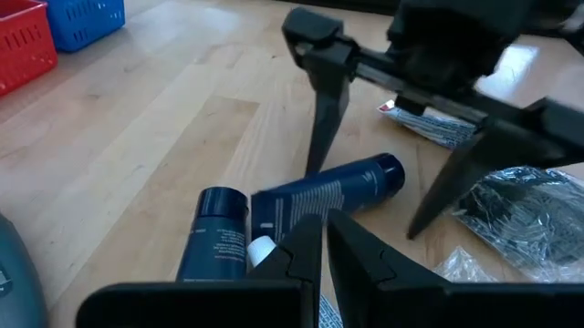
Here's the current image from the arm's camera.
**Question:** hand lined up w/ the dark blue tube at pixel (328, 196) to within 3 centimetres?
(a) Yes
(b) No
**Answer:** a

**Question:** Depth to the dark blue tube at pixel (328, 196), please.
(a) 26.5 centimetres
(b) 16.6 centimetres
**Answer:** b

